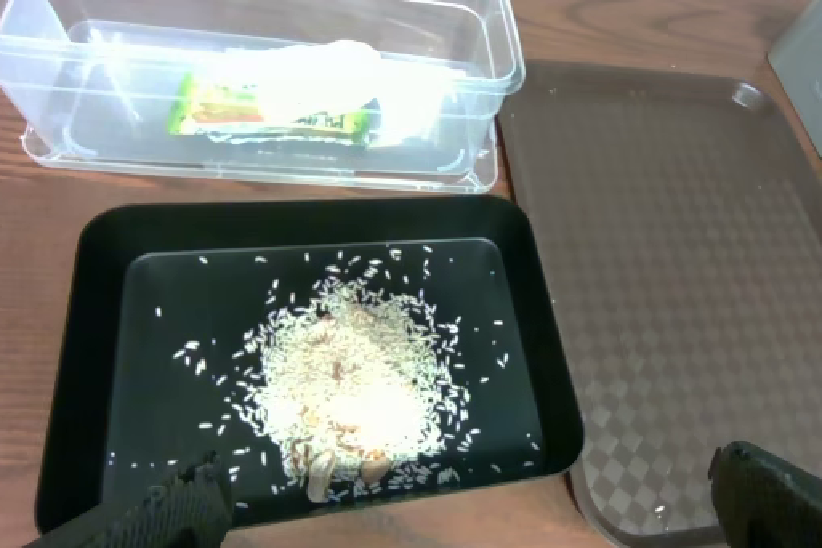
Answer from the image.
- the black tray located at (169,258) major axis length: 10.7 in.
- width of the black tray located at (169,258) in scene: 7.3 in.
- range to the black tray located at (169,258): 13.0 in.
